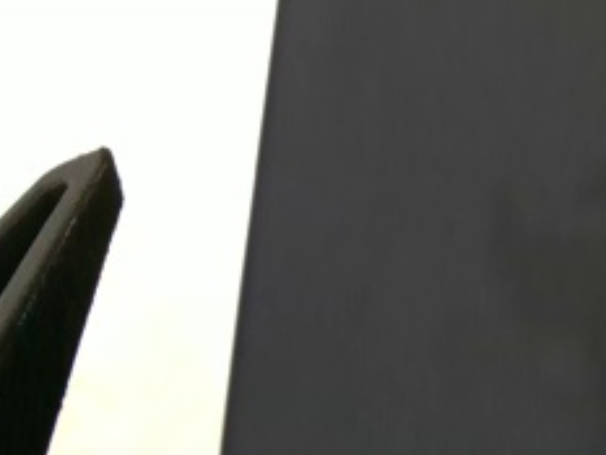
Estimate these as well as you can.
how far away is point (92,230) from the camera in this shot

It's roughly 4.5 inches from the lens.

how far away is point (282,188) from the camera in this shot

It's roughly 21.7 inches from the lens.

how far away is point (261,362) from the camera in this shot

It's roughly 20.1 inches from the lens.

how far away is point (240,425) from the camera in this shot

It's roughly 19.7 inches from the lens.

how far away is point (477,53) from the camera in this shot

It's roughly 20.9 inches from the lens.

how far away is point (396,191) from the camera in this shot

It's roughly 20.4 inches from the lens.

